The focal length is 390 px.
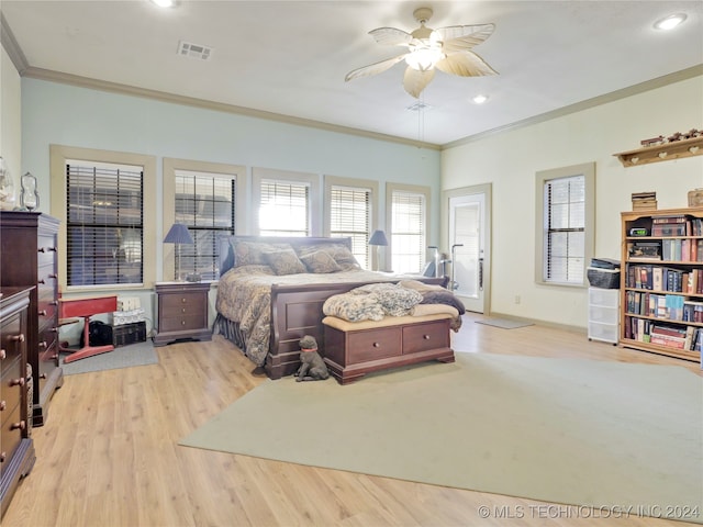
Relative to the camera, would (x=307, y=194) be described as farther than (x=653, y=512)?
Yes

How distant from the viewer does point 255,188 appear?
5395mm

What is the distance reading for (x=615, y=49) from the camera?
3.67 metres

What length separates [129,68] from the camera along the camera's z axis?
13.4 ft

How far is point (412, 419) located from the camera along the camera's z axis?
2.54 metres

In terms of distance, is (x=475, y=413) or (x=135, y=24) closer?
(x=475, y=413)

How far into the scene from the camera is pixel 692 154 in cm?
406

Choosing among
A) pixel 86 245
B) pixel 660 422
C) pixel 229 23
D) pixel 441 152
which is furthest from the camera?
pixel 441 152

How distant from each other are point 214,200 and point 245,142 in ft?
2.92

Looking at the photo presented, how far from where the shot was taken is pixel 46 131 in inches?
164

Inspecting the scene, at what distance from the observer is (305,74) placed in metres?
4.24

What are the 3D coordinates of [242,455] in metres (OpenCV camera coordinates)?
(-0.59, 1.03, 2.12)

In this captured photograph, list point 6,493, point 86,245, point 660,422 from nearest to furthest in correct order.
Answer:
point 6,493 → point 660,422 → point 86,245

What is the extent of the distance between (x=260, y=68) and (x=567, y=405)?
4.12m

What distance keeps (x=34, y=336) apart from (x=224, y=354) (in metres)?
1.86

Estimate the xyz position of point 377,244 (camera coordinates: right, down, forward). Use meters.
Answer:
(0.40, -0.30, 6.07)

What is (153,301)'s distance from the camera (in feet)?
15.6

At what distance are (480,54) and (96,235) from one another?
4566 mm

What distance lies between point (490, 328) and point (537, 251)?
4.34 feet

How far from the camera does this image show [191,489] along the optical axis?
1821mm

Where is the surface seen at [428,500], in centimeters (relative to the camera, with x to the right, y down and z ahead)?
(35, 106, 176)

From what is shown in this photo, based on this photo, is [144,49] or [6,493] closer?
[6,493]

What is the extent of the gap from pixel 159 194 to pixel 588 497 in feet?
16.2
